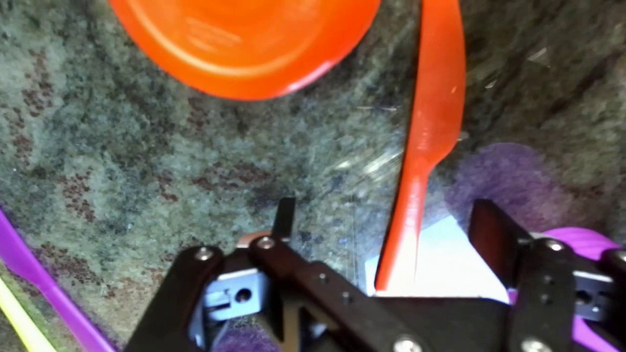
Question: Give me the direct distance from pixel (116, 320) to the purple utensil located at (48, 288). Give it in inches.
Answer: Approx. 1.8 inches

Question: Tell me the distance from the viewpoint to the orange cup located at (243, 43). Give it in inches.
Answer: Approx. 2.9 inches

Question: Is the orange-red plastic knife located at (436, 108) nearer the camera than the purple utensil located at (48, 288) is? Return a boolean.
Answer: True

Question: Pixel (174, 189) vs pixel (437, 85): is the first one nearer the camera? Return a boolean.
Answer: False

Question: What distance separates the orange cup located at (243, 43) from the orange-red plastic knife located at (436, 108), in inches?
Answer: Approx. 4.4 inches

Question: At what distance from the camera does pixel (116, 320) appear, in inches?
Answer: Approx. 9.6 inches

